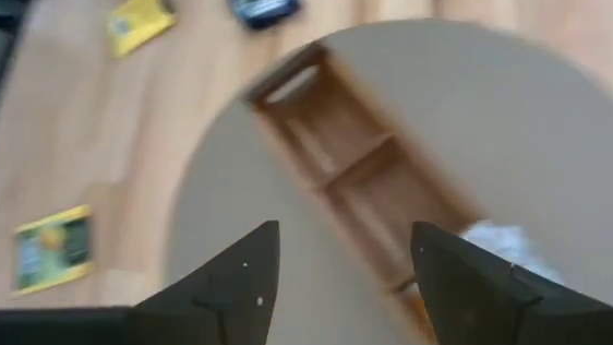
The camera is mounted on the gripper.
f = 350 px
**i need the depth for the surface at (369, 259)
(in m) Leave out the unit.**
0.213

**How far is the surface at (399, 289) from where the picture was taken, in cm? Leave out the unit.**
20.3

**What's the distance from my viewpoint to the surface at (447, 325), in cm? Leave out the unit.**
8.3

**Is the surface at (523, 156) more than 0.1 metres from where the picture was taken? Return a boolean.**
True

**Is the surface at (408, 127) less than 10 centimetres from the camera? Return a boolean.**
False

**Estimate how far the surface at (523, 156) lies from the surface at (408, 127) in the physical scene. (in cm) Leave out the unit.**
8.5

